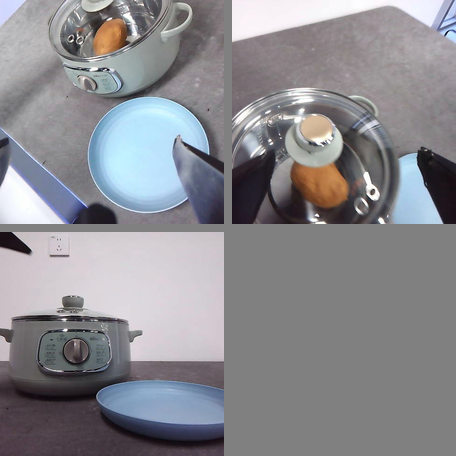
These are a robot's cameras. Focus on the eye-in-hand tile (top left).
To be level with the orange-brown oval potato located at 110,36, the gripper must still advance 34.7 cm.
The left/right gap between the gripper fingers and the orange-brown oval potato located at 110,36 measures 3.5 cm right.
